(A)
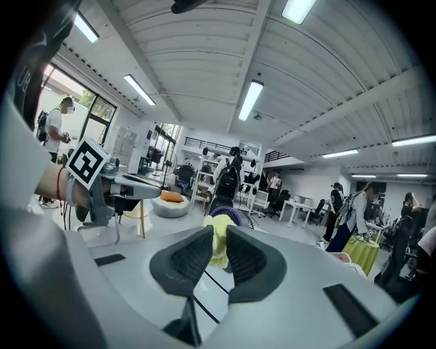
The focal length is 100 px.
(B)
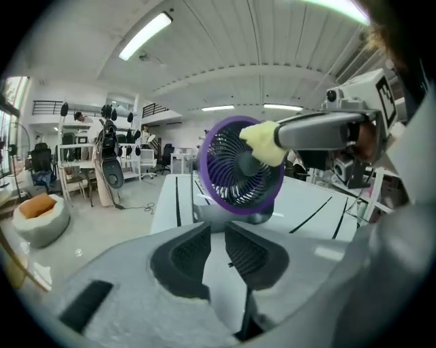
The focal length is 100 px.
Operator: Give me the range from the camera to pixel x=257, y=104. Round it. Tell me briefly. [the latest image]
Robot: 11ft from the camera.
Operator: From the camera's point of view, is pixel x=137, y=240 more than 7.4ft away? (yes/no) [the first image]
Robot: no
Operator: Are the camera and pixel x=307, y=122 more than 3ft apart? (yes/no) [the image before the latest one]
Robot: yes
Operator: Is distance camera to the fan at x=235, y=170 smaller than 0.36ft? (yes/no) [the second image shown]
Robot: no
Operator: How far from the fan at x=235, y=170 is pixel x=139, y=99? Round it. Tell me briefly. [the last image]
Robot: About 13ft apart.
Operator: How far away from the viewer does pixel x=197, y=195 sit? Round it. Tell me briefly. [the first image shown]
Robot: Close to 9ft.
